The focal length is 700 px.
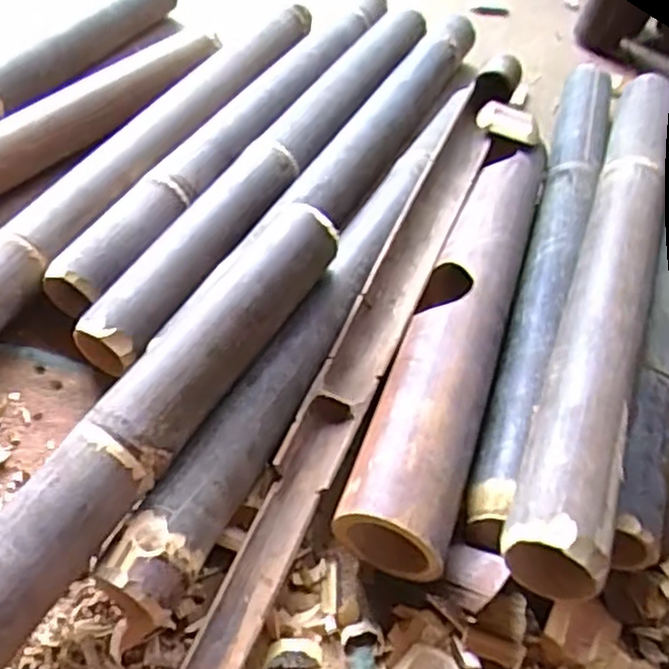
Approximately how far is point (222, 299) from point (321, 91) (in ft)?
1.189

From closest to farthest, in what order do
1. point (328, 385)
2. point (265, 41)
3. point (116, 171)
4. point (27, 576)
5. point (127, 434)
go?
point (27, 576), point (127, 434), point (328, 385), point (116, 171), point (265, 41)

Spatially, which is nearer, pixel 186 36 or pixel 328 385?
pixel 328 385

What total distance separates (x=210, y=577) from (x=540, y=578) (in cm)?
22.2

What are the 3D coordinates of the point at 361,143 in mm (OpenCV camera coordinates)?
(29, -203, 739)

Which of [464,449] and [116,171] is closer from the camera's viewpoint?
[464,449]

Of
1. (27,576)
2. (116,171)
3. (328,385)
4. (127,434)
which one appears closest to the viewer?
(27,576)

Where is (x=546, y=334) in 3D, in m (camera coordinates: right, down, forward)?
(0.172, 0.000, 0.568)

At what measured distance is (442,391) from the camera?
1.663ft

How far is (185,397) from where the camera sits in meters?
0.466

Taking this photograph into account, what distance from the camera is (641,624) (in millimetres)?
470

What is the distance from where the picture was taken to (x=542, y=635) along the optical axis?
0.460 m

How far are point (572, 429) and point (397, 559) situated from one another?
0.144m

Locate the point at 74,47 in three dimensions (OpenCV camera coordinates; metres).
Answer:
(-0.298, -0.329, 0.801)

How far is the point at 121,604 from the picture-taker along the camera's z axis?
467 mm

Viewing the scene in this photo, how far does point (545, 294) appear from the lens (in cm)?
60.5

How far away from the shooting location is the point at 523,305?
23.85 inches

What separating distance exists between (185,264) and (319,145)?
0.208m

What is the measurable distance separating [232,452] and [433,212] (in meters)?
0.313

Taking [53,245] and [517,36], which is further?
[517,36]

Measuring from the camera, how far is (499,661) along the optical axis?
442 millimetres

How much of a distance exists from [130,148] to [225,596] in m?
0.445

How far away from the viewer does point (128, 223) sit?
62.8 centimetres
